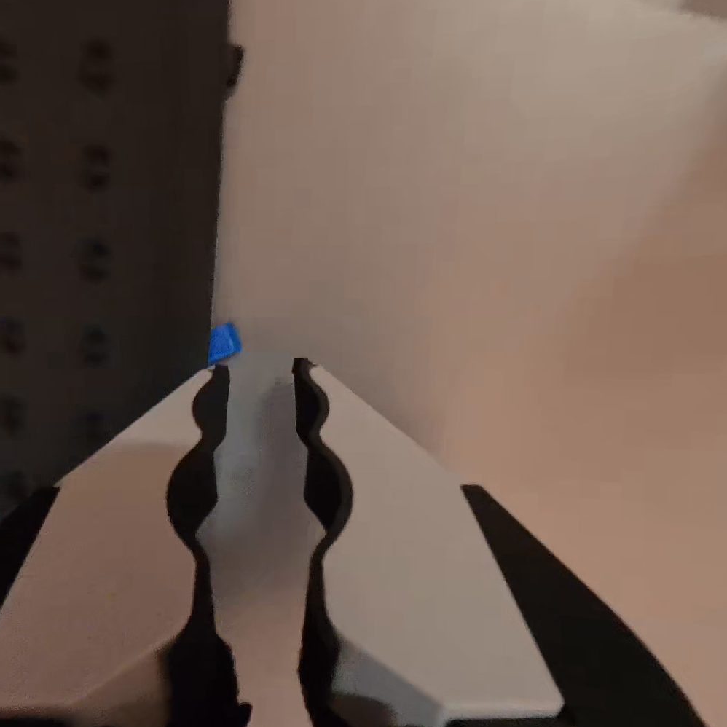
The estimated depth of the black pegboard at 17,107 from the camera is 13.5 cm.
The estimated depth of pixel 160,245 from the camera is 14.3 cm.
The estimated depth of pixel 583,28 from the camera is 16.2 cm.
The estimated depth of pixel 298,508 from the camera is 17.8 cm.
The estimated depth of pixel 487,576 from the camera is 8.0 cm.
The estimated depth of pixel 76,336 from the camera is 14.3 cm.
